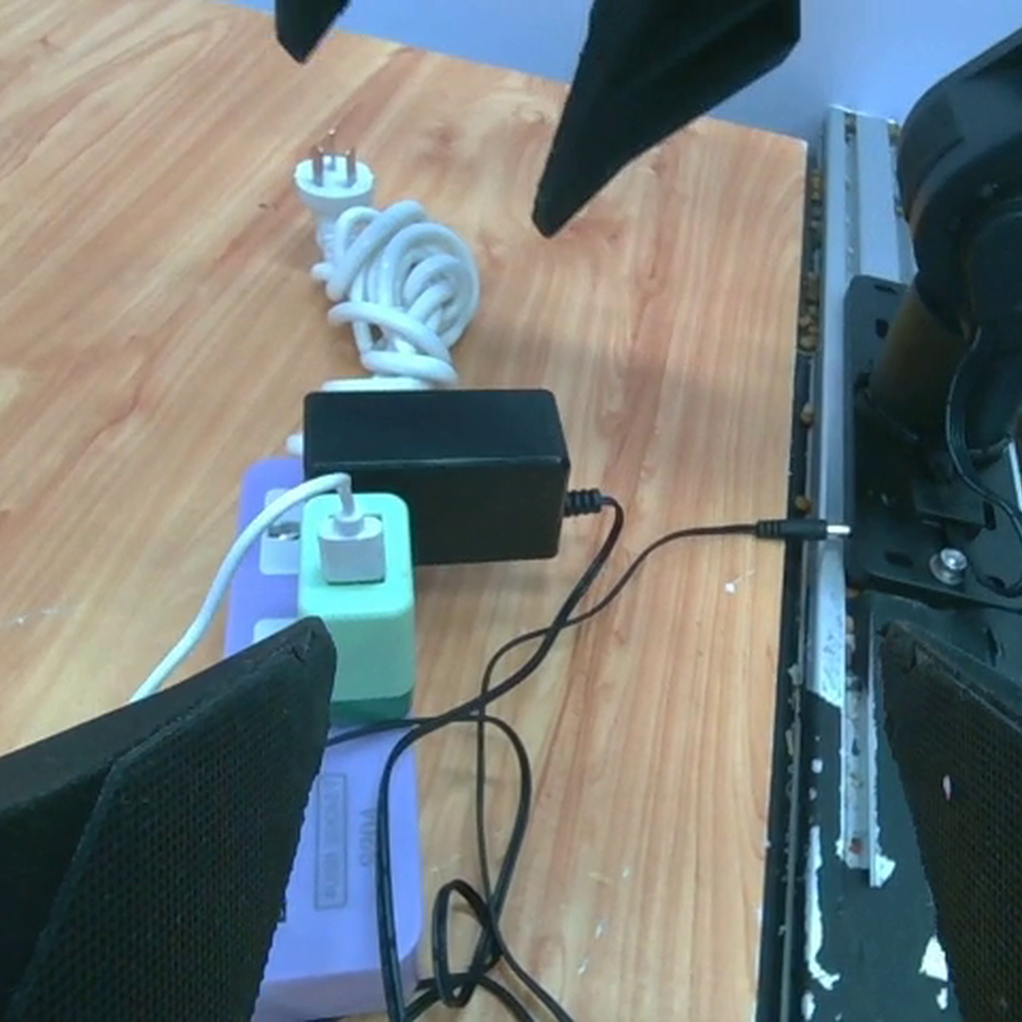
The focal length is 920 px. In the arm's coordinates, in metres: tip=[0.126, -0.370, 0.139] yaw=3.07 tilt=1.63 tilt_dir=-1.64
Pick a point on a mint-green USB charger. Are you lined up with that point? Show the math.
Mint-green USB charger: at (367, 607)
Where the gripper would land if it went straight down: (529, 924)
Gap right in the picture ≈ -0.047 m
Gap up in the picture ≈ 0.037 m
Picture right, in the arm's axes = (cos(yaw), sin(yaw)) = (cos(3.07), sin(3.07)) = (-0.997, 0.072)
Picture up, in the arm's axes = (-sin(yaw), cos(yaw)) = (-0.072, -0.997)
Move = gap right × picture right + gap up × picture up = -0.047 × (-0.997, 0.072) + 0.037 × (-0.072, -0.997) = (0.044, -0.040) m
Target = tip + move = (0.126, -0.370) + (0.044, -0.040) = (0.170, -0.410) m
Distance to move = √(0.044² + (-0.040)²) = 0.059 m
Lined up (within 0.02 m)? 0.059 ≥ 0.02, so no
